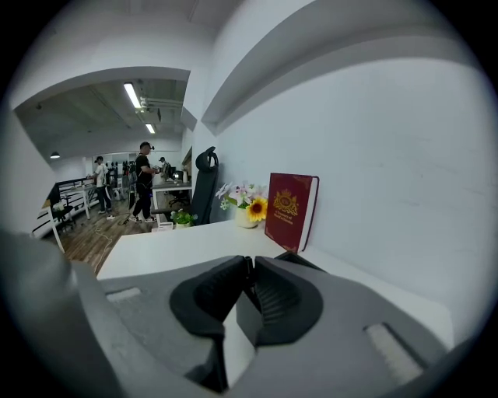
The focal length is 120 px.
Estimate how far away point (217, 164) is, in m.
0.852
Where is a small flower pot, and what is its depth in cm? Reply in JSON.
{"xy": [243, 221], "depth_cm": 45.4}
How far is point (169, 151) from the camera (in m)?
4.389
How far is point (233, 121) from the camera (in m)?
0.743
